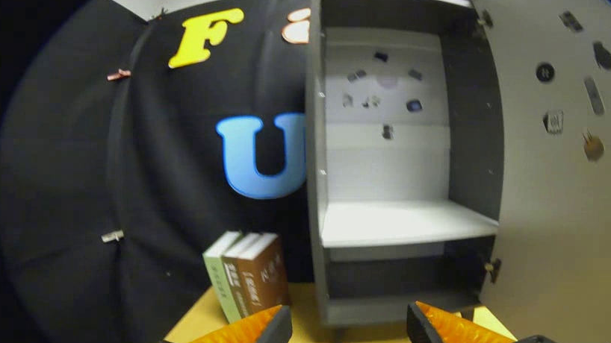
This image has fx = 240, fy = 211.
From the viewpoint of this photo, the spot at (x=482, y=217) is 41.1cm away.
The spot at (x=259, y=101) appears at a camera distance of 77.9cm.
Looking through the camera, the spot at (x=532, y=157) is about 25.4cm away.
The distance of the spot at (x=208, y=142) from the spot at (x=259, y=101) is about 23.4cm.
